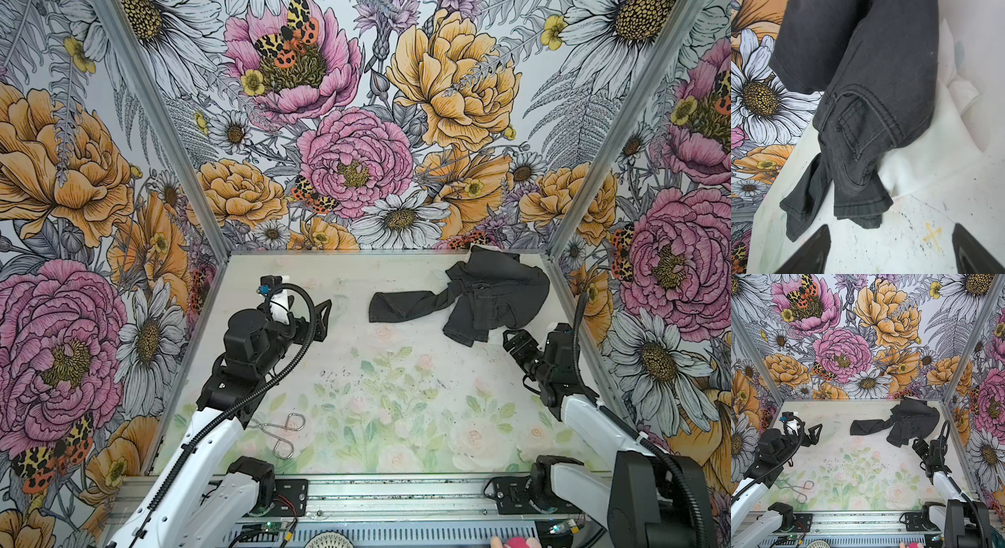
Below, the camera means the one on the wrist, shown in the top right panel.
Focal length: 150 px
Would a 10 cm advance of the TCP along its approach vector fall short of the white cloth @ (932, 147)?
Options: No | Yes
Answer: No
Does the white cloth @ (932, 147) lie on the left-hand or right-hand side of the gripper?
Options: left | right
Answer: right
